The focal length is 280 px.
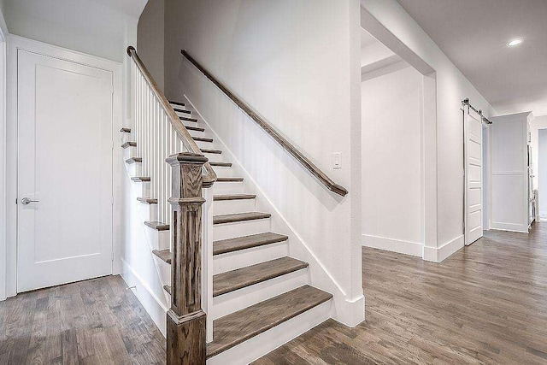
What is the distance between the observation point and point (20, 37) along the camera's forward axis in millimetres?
2572

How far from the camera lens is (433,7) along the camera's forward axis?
9.03ft

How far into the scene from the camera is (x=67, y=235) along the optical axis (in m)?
2.81

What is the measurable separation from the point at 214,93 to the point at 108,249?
2.22m

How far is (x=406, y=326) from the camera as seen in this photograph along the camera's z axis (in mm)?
1957

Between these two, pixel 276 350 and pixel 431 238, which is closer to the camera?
pixel 276 350

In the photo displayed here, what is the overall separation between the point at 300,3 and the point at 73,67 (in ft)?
7.67

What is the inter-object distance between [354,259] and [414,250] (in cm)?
221

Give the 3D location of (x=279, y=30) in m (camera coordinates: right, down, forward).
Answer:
(0.05, -1.42, 2.62)

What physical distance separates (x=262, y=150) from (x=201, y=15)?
265cm

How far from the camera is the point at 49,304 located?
2.31 m

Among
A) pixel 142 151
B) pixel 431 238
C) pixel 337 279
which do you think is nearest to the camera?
pixel 337 279

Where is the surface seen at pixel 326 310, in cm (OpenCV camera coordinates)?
(38, 93, 205)

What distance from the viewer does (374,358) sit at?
5.28ft

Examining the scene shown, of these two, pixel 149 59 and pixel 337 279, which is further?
pixel 149 59

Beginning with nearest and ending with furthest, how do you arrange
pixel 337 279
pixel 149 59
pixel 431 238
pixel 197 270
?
pixel 197 270, pixel 337 279, pixel 431 238, pixel 149 59

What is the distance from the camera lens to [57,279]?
8.95 feet

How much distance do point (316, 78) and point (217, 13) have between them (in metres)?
2.30

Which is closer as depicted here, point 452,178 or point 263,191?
point 263,191

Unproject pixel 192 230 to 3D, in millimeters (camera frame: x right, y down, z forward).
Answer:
(-393, 233, 1367)

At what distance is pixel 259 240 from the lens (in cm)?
228

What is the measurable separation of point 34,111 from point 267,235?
97.2 inches

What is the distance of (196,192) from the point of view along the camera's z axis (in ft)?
4.54
